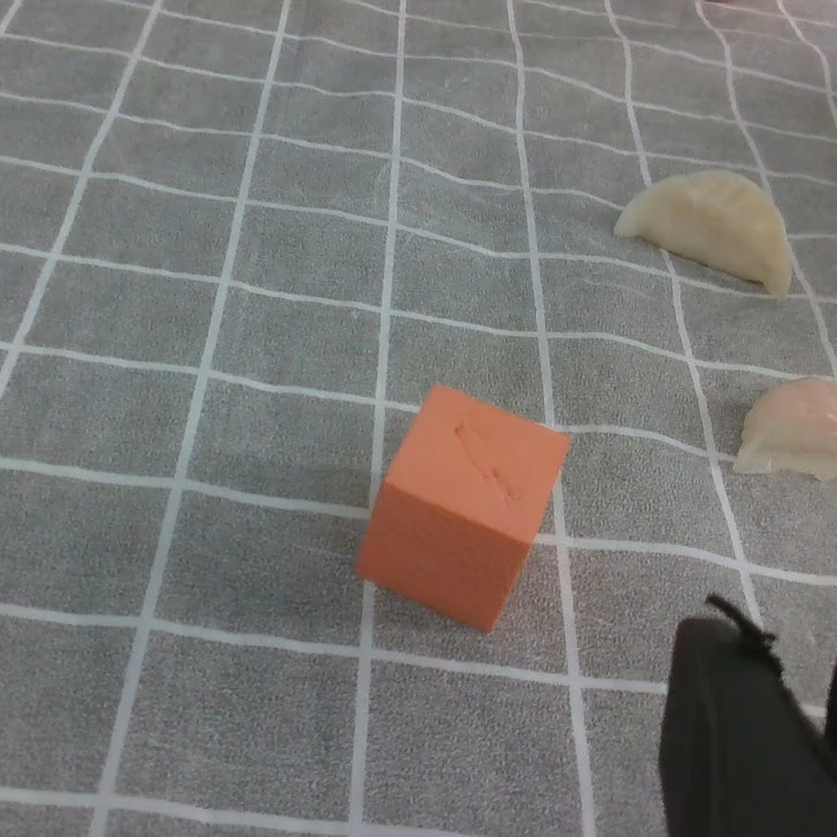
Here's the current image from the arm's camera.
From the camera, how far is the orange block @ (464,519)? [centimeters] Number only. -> 22.1
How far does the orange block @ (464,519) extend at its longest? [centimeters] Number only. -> 4.8
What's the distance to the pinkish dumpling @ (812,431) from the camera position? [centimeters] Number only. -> 31.0
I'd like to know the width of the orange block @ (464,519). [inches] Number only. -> 1.3
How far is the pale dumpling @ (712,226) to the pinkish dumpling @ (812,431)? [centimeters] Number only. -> 8.7
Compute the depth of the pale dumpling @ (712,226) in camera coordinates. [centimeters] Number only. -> 35.9
